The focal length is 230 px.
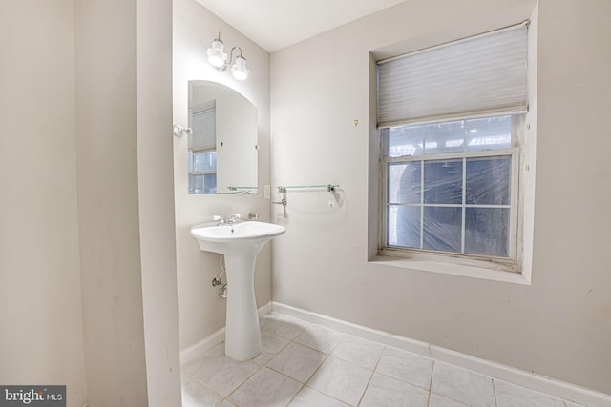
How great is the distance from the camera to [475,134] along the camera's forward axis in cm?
160

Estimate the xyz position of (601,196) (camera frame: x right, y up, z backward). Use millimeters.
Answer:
(1452, 33, -1143)

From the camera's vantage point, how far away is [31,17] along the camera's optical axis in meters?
0.81

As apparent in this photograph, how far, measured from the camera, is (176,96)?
56.6 inches

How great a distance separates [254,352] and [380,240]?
1219 mm

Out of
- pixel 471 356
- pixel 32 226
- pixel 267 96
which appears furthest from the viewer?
pixel 267 96

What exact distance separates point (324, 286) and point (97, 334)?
141 centimetres

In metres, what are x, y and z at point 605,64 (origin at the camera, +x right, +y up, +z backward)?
(1.45, 0.67, -1.13)

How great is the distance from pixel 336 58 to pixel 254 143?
0.93 m

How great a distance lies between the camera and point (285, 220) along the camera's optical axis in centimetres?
210

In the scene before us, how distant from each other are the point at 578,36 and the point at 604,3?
0.50 feet

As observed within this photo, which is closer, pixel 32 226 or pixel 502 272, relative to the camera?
pixel 32 226

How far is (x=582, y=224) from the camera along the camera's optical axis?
1.18 m

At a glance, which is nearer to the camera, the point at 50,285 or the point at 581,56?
the point at 50,285

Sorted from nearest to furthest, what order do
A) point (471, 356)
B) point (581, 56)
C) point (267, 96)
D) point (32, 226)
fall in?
point (32, 226) → point (581, 56) → point (471, 356) → point (267, 96)

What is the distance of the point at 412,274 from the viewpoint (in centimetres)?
159

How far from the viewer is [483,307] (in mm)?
1397

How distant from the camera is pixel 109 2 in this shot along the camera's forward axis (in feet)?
2.53

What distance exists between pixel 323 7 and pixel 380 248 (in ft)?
5.89

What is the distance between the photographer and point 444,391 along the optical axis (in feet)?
4.17

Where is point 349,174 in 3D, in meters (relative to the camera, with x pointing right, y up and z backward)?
(0.34, 0.22, -1.78)

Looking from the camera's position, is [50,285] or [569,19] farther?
[569,19]

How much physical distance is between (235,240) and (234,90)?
1.20m
